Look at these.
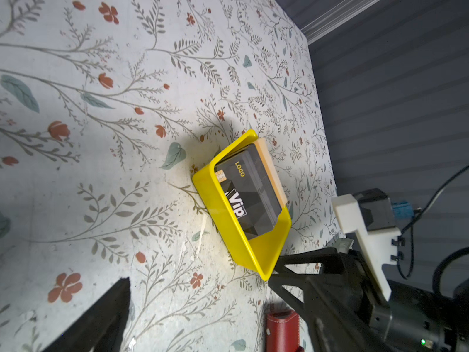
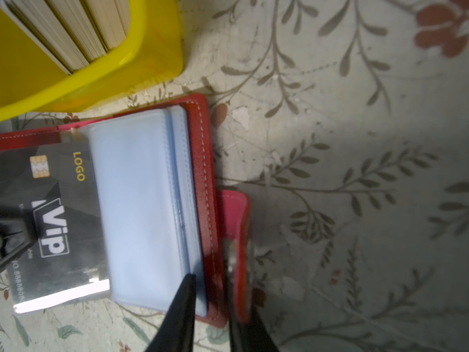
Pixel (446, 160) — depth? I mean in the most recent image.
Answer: 7.2cm
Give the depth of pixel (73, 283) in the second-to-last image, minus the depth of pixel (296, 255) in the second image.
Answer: 2.7cm
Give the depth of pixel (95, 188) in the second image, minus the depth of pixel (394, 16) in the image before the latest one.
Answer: -45.8cm
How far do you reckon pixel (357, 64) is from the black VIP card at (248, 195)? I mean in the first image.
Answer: 62.1cm
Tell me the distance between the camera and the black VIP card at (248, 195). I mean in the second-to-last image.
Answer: 20.7cm
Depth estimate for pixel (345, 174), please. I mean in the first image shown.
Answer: 64.9cm
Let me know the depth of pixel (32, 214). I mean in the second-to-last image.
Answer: 10.5cm
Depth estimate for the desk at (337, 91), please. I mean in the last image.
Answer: 7.8cm
